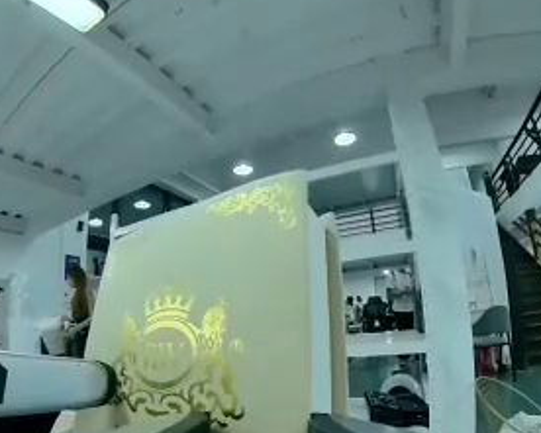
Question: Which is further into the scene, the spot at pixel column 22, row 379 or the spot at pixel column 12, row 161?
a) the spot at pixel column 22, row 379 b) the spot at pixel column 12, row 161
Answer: b)

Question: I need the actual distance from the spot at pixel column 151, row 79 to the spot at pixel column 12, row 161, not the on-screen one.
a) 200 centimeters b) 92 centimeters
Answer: a)

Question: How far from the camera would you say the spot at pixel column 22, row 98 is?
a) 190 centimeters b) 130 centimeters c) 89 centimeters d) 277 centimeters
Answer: a)

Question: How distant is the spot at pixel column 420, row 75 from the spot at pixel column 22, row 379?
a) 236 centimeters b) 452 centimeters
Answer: a)

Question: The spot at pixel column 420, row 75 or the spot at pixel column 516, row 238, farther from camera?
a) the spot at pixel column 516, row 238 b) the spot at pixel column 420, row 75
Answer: a)

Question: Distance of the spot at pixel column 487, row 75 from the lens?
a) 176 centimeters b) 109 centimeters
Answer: a)

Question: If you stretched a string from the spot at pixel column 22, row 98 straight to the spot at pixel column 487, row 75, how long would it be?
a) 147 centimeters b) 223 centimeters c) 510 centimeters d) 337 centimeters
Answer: d)

